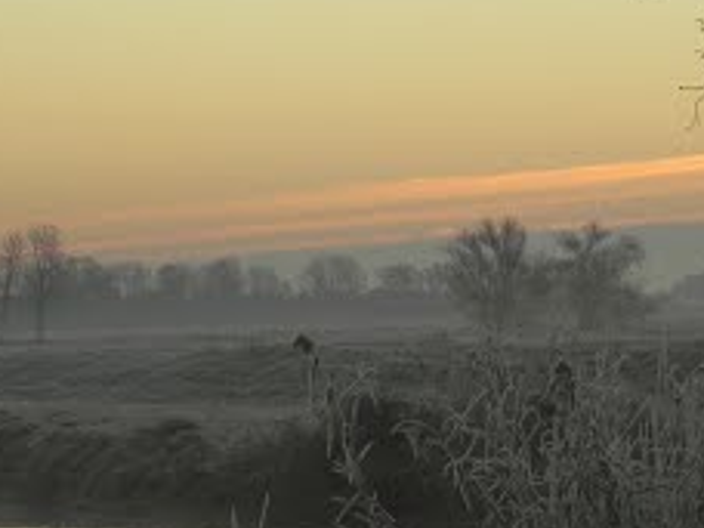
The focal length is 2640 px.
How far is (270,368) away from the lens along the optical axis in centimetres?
5331

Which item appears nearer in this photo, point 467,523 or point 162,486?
point 467,523

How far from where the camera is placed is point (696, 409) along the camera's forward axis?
13305 mm

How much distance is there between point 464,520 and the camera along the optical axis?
31.4 m

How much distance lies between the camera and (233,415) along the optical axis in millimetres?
43570

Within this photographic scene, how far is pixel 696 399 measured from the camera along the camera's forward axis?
44.0 ft

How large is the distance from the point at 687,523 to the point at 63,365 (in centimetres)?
5333

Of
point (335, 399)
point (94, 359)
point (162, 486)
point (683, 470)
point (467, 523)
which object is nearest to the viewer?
point (683, 470)

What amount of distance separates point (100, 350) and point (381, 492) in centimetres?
3461

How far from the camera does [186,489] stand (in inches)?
1471

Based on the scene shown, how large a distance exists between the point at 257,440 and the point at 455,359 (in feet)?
63.0

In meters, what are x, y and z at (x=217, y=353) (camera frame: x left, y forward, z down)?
(2.92, 57.87, 1.95)

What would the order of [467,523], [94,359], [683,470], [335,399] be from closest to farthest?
[683,470] < [335,399] < [467,523] < [94,359]

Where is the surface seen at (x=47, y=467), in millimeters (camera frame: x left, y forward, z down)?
(4768, 41723, 3197)

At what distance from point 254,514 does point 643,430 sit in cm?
2172

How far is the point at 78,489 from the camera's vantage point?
131ft

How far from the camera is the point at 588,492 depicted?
13087 millimetres

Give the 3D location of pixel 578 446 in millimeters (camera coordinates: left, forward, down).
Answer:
(-1135, 13200, 910)

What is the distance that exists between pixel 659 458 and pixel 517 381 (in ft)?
5.59

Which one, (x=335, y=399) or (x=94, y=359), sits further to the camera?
(x=94, y=359)

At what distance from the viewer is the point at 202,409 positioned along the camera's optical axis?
156 ft

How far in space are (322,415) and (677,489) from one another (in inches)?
863

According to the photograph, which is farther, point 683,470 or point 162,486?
point 162,486
